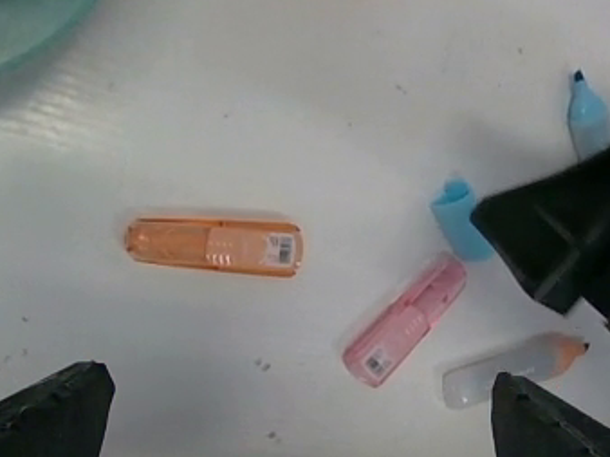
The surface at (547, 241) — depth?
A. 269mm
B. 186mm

A.

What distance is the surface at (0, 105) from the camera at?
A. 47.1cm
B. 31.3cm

B.

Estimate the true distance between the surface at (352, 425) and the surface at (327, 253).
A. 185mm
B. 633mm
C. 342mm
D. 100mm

D.

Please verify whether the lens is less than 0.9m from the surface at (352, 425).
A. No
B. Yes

B.

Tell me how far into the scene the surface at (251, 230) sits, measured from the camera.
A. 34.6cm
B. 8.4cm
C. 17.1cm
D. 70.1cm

A.

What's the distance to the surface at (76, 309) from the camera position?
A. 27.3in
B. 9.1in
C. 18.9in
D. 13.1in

D.

